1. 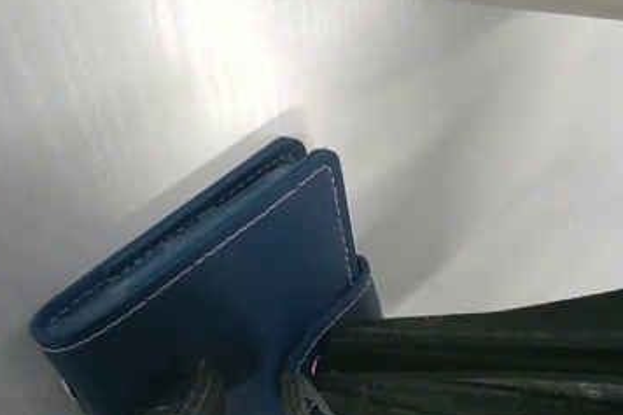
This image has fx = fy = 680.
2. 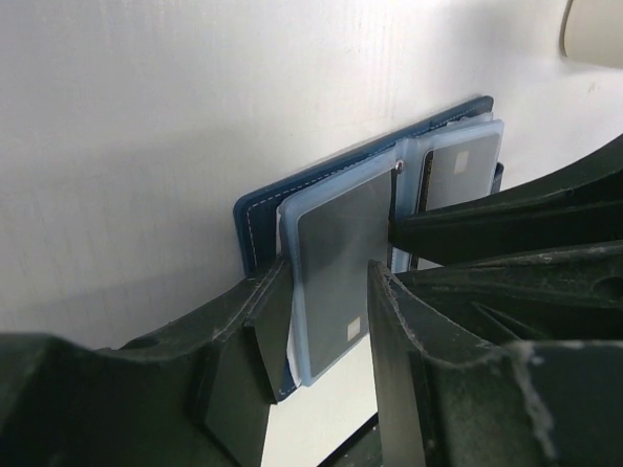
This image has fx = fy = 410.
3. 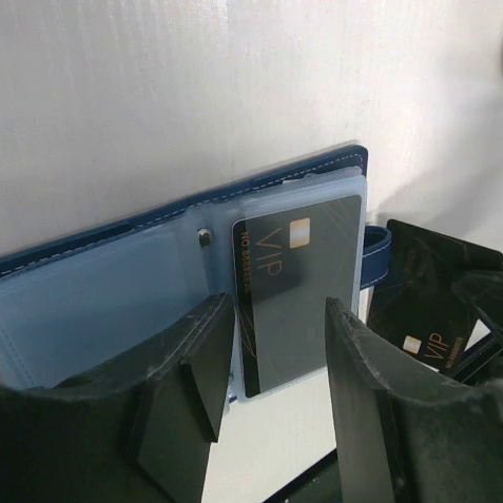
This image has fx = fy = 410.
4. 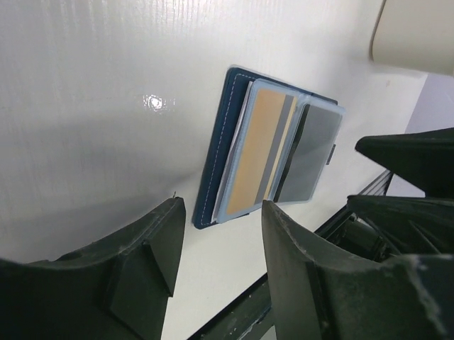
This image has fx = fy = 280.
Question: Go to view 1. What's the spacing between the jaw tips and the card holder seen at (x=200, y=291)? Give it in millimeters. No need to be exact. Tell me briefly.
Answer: 21 millimeters from the fingertips.

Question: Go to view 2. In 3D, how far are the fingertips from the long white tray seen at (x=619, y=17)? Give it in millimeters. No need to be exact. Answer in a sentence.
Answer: Distance is 226 millimeters.

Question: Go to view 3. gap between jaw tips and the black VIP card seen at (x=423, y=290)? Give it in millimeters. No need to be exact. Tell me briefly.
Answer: 88 millimeters.

